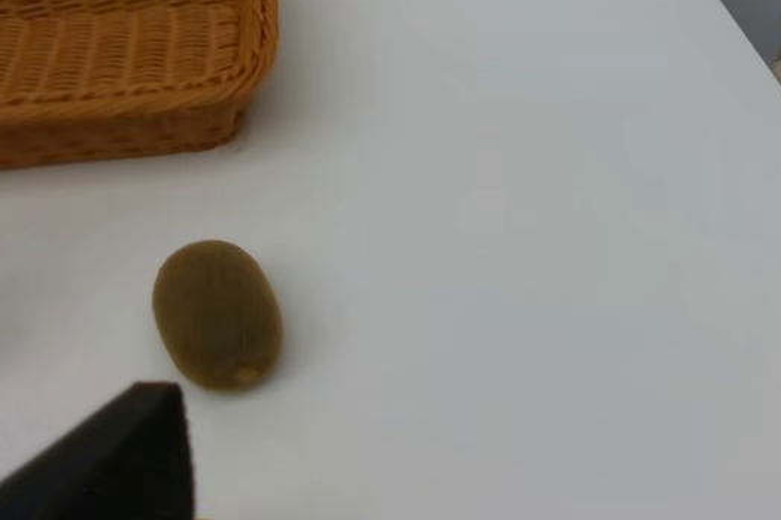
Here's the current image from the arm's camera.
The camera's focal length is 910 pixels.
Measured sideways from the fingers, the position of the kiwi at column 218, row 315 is 11 cm left.
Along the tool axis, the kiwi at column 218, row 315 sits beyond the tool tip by 25 cm.
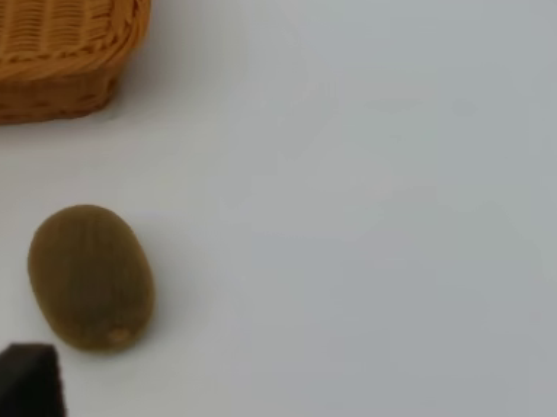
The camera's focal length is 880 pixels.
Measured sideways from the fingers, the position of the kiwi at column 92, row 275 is 11 cm left.
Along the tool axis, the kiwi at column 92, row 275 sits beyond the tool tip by 25 cm.
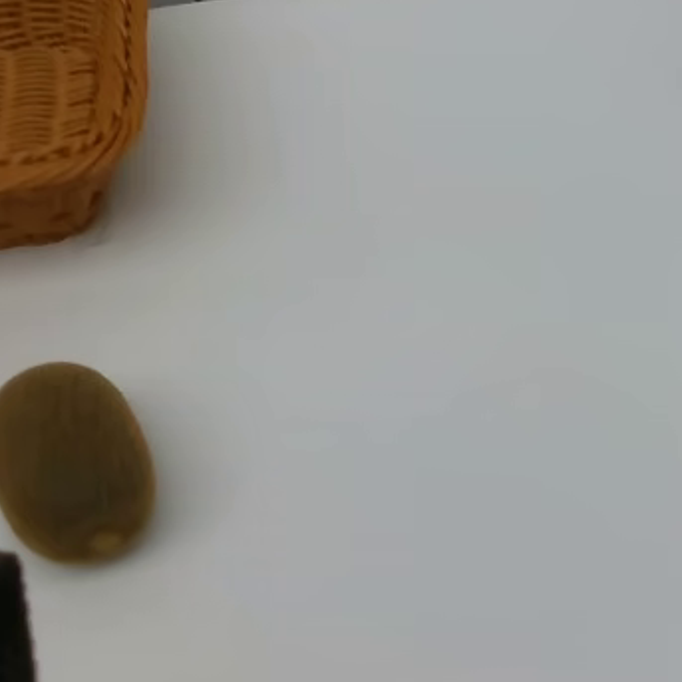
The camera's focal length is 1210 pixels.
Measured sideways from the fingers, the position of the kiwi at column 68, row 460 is 11 cm left.
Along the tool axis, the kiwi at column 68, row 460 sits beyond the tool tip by 25 cm.
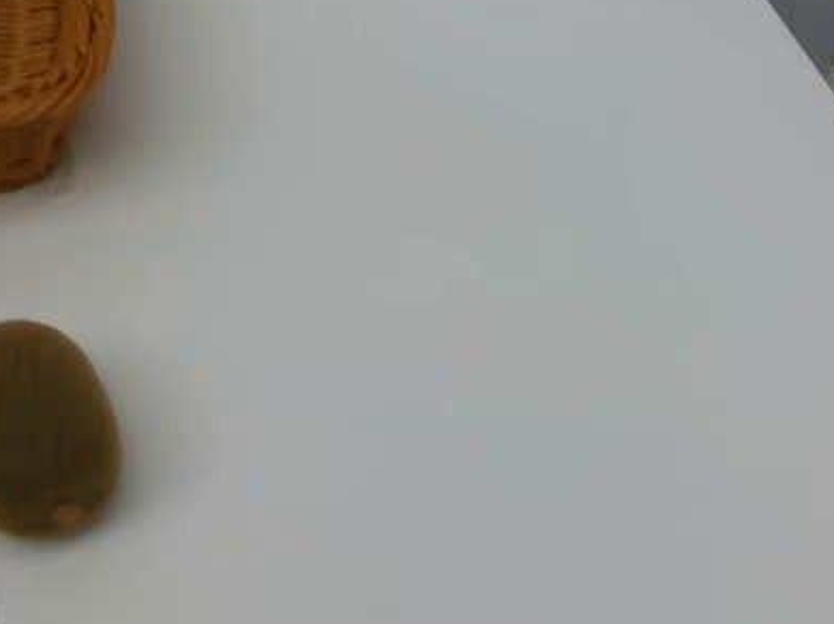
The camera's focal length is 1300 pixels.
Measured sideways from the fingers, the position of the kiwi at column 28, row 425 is 11 cm left.
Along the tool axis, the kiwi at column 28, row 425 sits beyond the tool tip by 25 cm.
